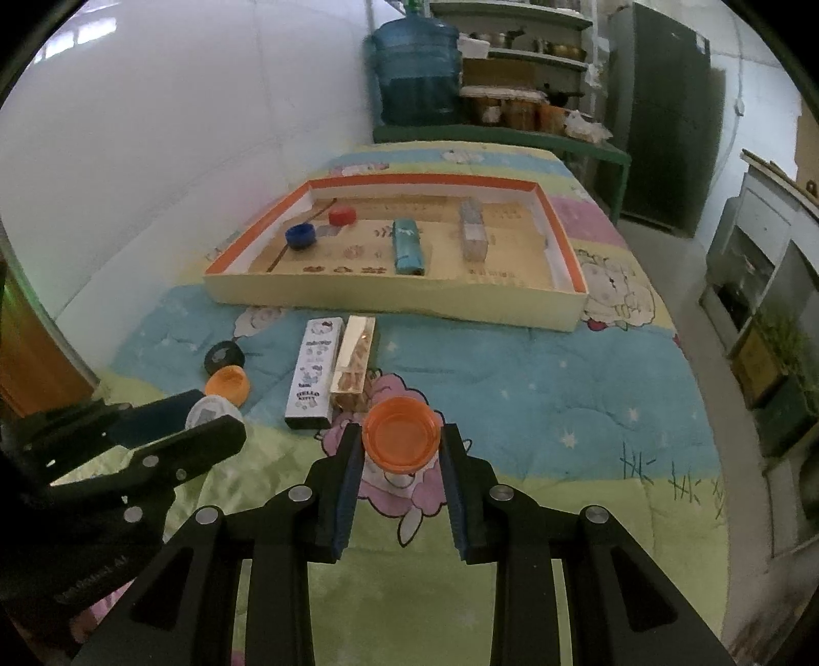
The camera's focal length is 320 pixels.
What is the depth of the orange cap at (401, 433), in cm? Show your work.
Actual size ≈ 3.0 cm
Endpoints: (401, 396), (401, 473)
Size in pixels = 473 - 396 = 77 px
Depth = focal length × actual size / size in pixels = 320 × 3.0 / 77 = 12.5 cm
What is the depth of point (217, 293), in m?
0.24
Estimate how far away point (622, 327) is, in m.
0.20
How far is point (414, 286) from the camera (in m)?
0.20
